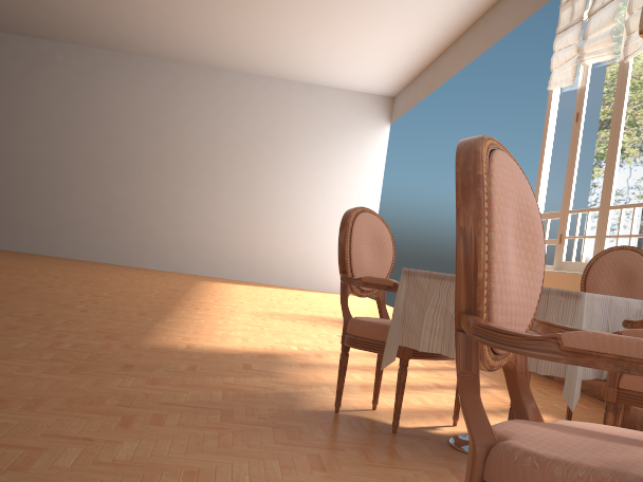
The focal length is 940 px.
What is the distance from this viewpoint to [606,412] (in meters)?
3.23

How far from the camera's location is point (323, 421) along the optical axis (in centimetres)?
389

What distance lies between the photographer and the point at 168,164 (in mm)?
18243

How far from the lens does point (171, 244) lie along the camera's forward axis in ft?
59.8

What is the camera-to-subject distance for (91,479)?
2552mm

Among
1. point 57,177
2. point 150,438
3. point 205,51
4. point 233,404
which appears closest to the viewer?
point 150,438

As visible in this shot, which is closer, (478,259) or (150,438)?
(478,259)

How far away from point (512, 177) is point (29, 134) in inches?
688

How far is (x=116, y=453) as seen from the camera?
9.43 ft

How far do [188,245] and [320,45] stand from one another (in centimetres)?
519

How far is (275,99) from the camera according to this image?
1842cm

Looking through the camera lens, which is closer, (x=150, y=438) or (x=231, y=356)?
(x=150, y=438)

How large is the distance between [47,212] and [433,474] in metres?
15.9

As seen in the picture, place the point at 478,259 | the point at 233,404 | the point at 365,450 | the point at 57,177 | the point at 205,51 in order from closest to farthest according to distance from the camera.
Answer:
the point at 478,259 → the point at 365,450 → the point at 233,404 → the point at 205,51 → the point at 57,177

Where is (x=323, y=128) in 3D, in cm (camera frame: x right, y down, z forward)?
(4, -220, 1851)

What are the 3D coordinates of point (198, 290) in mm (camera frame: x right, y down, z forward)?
(-1666, 672, 12875)

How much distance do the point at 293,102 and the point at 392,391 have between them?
13.9 meters

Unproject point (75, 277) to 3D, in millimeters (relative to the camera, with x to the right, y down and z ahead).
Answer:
(-3083, 464, 12033)

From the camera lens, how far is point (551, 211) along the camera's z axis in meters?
7.88

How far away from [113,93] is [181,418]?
15.4 meters

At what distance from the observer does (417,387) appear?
5.39m

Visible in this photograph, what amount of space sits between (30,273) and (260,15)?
4946mm

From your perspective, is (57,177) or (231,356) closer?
(231,356)
